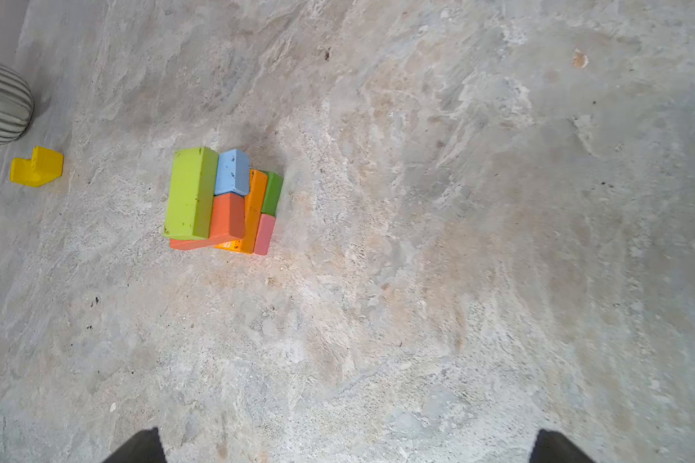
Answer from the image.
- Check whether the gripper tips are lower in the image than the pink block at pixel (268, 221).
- Yes.
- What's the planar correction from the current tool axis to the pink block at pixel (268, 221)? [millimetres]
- The alignment correction needed for the pink block at pixel (268, 221) in the gripper frame is 56 mm left and 35 mm down.
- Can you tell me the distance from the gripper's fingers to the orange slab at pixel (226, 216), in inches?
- The distance separating the orange slab at pixel (226, 216) from the fingertips is 7.8 in.
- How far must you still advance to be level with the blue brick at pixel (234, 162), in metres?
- Projected onto the approach axis, the distance from the fingertips to the blue brick at pixel (234, 162) comes to 0.203 m.
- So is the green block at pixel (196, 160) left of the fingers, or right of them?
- With respect to the fingers, the green block at pixel (196, 160) is located on the left.
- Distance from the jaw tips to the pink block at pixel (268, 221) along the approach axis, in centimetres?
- In the pointing direction, the distance still to close between the jaws and the pink block at pixel (268, 221) is 20.7 cm.
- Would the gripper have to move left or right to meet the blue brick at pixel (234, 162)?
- Horizontally, the blue brick at pixel (234, 162) is offset from the gripper to the left.
